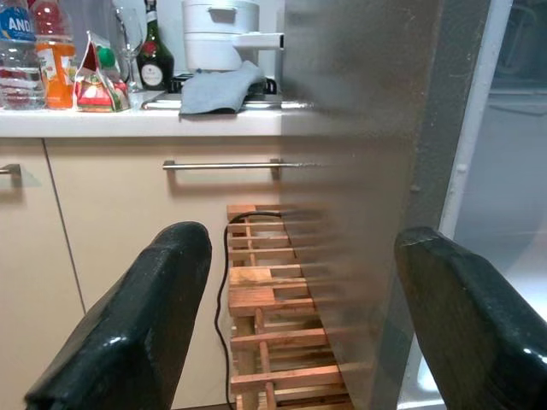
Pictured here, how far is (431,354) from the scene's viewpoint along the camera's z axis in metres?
0.081

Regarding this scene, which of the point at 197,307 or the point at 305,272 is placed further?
the point at 305,272

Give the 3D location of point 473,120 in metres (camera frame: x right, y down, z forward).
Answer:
(0.092, -0.040, 0.159)

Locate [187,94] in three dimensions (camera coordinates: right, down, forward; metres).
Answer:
(-0.152, -0.192, 0.590)

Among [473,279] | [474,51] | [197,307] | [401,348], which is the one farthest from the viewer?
[401,348]

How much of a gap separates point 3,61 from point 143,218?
32.0 cm

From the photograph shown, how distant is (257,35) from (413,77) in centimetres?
71.7

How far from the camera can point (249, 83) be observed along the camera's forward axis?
64.2cm

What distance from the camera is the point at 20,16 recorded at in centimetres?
51.9

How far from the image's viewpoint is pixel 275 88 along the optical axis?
28.87 inches

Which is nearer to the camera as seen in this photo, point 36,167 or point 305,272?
point 305,272

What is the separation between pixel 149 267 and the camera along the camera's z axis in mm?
70

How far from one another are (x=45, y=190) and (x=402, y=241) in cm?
65.3

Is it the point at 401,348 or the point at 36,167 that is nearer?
the point at 401,348

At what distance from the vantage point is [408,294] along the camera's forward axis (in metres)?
0.095

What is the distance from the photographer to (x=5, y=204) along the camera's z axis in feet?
1.933

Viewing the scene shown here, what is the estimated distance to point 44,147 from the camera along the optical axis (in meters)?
0.560

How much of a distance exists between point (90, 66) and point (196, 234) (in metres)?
0.575

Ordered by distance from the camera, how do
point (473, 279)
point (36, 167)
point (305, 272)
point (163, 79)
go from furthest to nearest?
point (163, 79), point (36, 167), point (305, 272), point (473, 279)

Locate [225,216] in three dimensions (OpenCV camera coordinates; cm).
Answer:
(-9.6, 2.0, 65.0)

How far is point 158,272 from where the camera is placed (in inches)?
2.70

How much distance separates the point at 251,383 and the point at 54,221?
50.8cm

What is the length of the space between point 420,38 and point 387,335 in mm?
165
